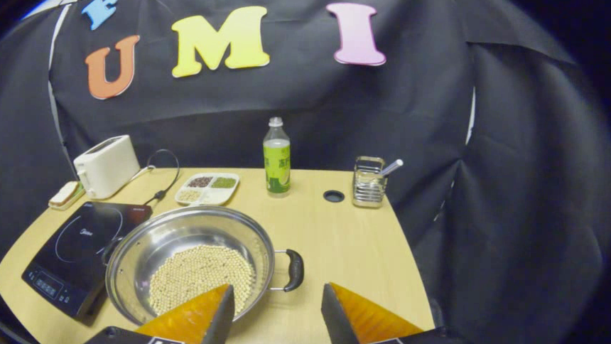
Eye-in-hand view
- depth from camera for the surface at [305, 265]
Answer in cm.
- 36.6 cm.
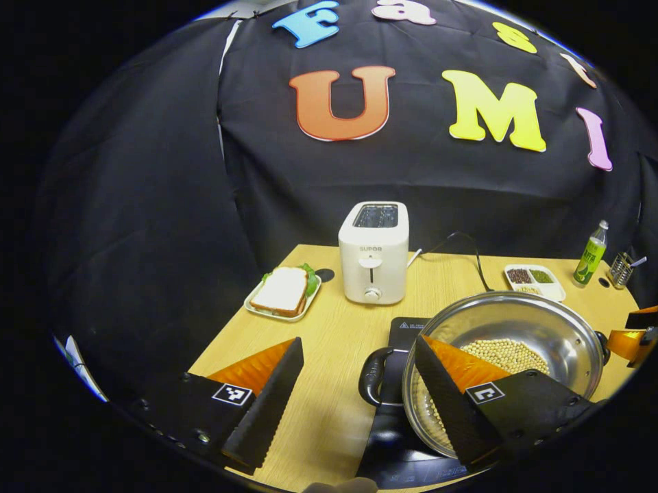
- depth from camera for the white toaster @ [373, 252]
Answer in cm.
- 31.5 cm.
